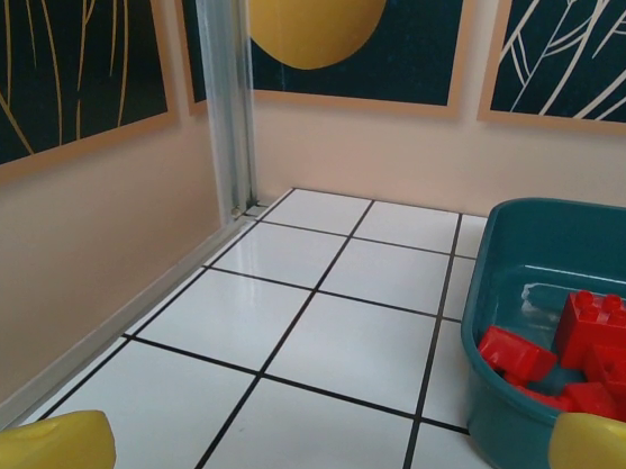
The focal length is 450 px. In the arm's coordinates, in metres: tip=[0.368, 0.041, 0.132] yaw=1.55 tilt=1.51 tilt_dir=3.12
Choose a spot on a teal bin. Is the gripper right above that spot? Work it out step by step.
Teal bin: pixel (552, 236)
Where the gripper would land: below the image
Offset right in the image ~ 0.186 m
Offset up in the image ~ 0.269 m
Image right, in the arm's axes = (cos(yaw), sin(yaw)) = (cos(1.55), sin(1.55)) = (0.021, 1.000)
Image up, in the arm's axes = (-sin(yaw), cos(yaw)) = (-1.000, 0.021)
Move = offset right * image right + offset up * image up = 0.186 * (0.021, 1.000) + 0.269 * (-1.000, 0.021) = (-0.265, 0.192) m
New position = tip + move = (0.368, 0.041) + (-0.265, 0.192) = (0.103, 0.233) m
Distance to move = sqrt((-0.265)**2 + 0.192**2) = 0.327 m
Lined up (within 0.02 m)? 0.327 >= 0.02, so no
